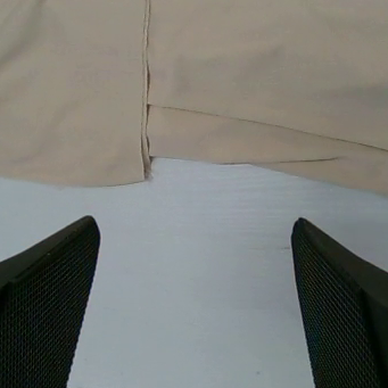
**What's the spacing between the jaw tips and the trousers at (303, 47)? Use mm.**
186

